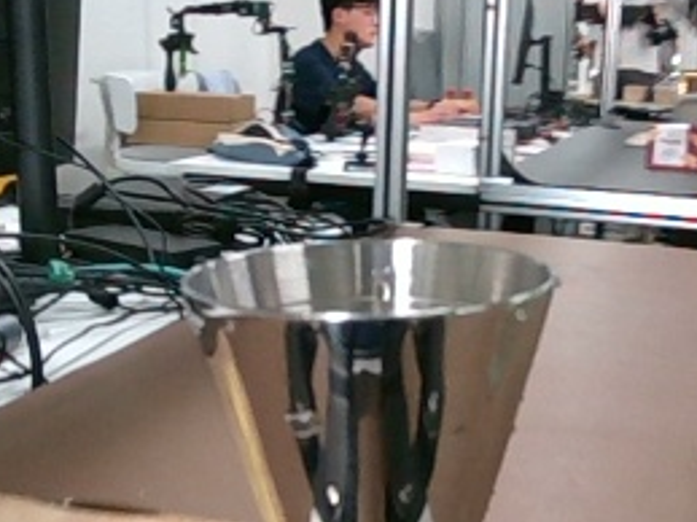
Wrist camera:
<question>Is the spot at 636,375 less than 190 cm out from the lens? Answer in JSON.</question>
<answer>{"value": true}</answer>
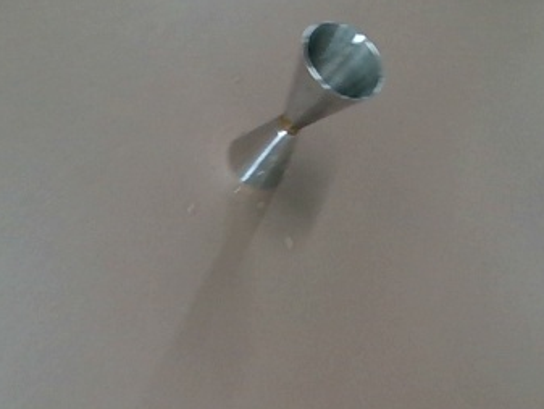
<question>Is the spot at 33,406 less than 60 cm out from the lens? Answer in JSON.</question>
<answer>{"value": true}</answer>
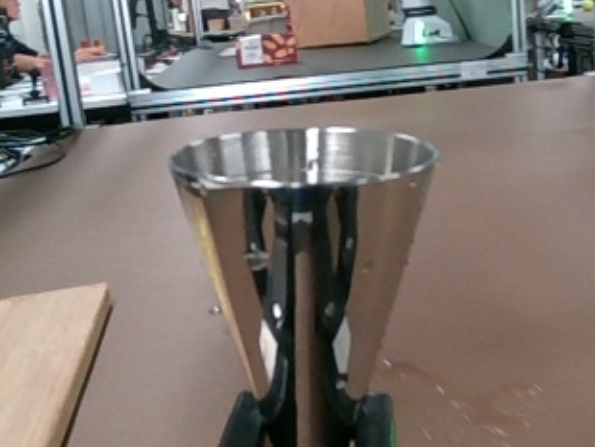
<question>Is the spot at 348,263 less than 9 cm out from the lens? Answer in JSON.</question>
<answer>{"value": false}</answer>
